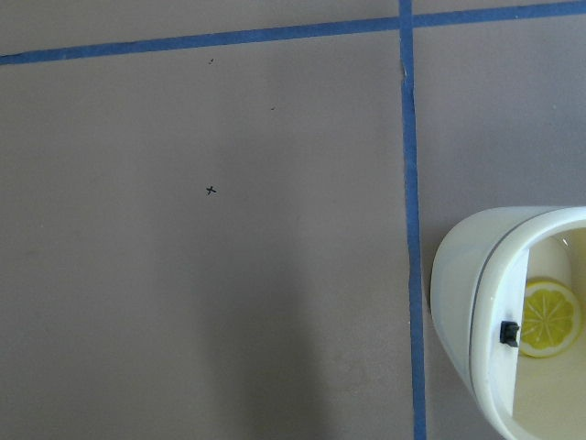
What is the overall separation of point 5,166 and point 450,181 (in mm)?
383

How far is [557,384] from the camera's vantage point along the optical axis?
334 millimetres

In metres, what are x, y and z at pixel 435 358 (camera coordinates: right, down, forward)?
(0.117, 0.116, 0.350)

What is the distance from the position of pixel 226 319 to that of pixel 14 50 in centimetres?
29.9

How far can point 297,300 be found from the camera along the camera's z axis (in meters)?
0.358

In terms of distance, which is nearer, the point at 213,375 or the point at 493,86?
the point at 493,86

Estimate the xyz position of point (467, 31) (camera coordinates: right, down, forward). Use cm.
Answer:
(13.6, -14.7, 33.2)

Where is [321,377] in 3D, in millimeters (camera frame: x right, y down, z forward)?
(23, 135, 359)

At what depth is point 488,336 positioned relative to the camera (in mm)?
213

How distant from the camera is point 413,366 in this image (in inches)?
13.85

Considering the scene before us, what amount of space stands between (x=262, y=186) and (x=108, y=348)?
7.85 inches

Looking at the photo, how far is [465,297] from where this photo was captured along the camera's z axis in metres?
0.234

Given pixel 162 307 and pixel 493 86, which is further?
pixel 162 307

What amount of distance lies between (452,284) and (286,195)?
0.493ft

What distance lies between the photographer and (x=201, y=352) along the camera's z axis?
368 mm

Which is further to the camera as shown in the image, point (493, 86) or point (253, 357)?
point (253, 357)

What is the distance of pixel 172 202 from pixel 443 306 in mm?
231

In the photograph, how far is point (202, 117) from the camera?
0.355 meters

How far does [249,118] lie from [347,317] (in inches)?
7.28

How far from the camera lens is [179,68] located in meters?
0.355

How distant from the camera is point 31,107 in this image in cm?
36.9
